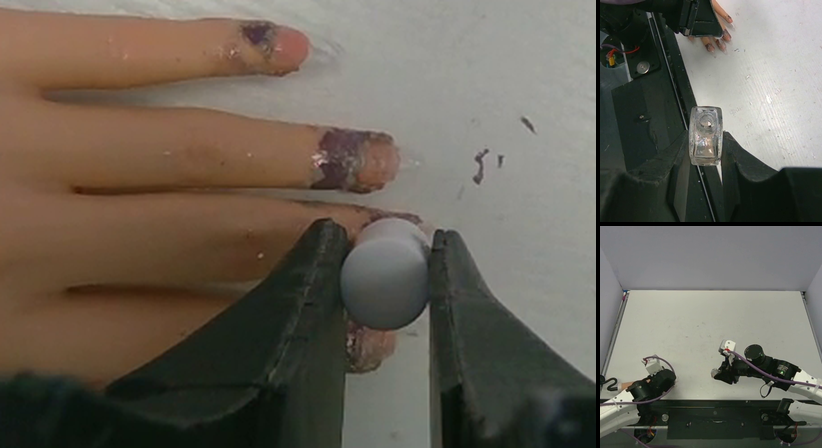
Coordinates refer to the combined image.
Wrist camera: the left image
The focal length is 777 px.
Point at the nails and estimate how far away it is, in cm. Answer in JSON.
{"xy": [348, 158], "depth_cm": 16.6}
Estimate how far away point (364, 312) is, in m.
0.128
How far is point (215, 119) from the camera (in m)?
0.151
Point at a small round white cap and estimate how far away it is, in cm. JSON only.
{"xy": [385, 278], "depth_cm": 12.7}
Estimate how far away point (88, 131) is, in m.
0.136
